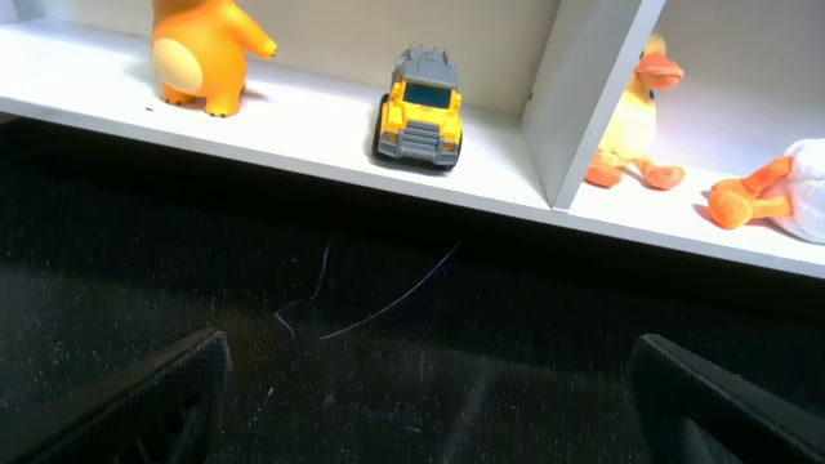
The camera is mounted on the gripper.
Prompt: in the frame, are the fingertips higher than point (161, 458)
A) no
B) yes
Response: B)

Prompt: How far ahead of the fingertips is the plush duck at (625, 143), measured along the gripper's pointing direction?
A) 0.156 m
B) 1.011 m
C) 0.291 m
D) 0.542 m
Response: C)

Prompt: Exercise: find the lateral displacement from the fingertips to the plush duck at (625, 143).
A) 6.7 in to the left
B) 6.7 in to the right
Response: B)

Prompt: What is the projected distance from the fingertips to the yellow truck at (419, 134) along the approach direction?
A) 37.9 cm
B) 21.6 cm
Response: B)

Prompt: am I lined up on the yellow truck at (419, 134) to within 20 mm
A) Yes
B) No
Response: A)

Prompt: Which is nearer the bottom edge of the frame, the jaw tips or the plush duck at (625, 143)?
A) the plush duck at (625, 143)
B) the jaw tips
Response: B)

